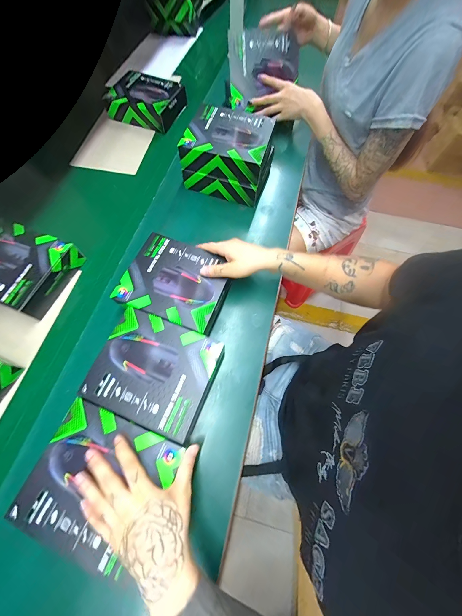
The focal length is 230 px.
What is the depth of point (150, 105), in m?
0.64
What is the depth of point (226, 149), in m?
0.49
